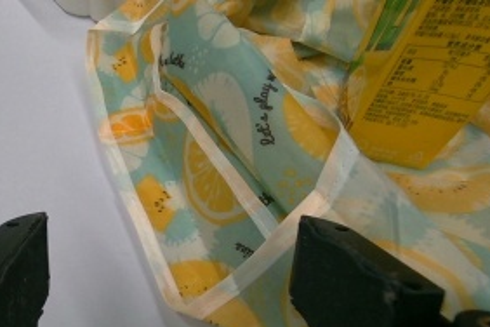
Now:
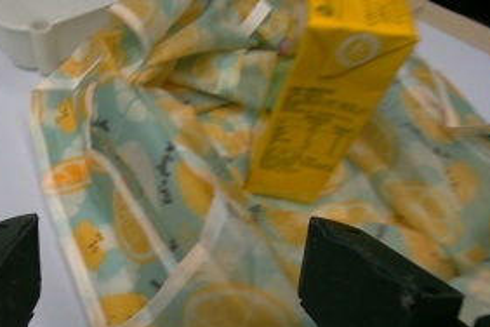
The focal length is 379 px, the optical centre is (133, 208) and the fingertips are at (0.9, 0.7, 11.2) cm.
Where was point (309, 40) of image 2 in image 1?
out of view
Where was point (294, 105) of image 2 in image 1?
[435, 26]
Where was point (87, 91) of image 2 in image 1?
[152, 32]
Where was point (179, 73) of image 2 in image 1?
[256, 19]
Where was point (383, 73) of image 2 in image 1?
out of view
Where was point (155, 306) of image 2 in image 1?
[244, 274]
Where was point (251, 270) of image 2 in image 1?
[394, 224]
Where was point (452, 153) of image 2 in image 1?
out of view
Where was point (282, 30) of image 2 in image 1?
out of view
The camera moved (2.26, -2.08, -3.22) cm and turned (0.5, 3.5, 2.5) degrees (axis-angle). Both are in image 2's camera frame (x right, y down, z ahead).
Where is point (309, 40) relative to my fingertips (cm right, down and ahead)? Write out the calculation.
Match in image 1: out of view, so can't triangulate
Depth ≈ 14.9 cm
Right of the camera = (x − centre x) × depth ÷ focal length = (309 − 133) × 14.9 ÷ 379 = 6.9 cm
Down from the camera = (y − centre y) × depth ÷ focal length = (40 − 208) × 14.9 ÷ 379 = -6.6 cm
From the fingertips = (right, down, depth) − fingertips = (6.9, -6.6, 14.9) − (0.9, 0.7, 11.2) = (6.0, -7.3, 3.7) cm
Between the fingers? no
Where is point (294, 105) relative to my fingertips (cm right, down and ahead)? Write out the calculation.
Match in image 1: (435, 26)
Lens distortion: small
Without the rotation = (435, 26) rotated by (-0.5, -3.5, -2.5) degrees = (390, 26)
Shift in x = 390 − 294 = 96 px
Pixels from centre = 390 − 133 = 257 px
Depth = (focal length × move right − pixels from centre × move ahead) ÷ shift = (379 × 2.26 − 257 × (-3.22)) ÷ 96 = (856.54 − (-827.54)) ÷ 96 = 1684.08 ÷ 96 = 17.5 cm
Right of the camera = (x − centre x) × depth ÷ focal length = (294 − 133) × 17.5 ÷ 379 = 7.4 cm
Down from the camera = (y − centre y) × depth ÷ focal length = (105 − 208) × 17.5 ÷ 379 = -4.8 cm
From the fingertips = (right, down, depth) − fingertips = (7.4, -4.8, 17.5) − (0.9, 0.7, 11.2) = (6.5, -5.5, 6.3) cm
Between the fingers? no
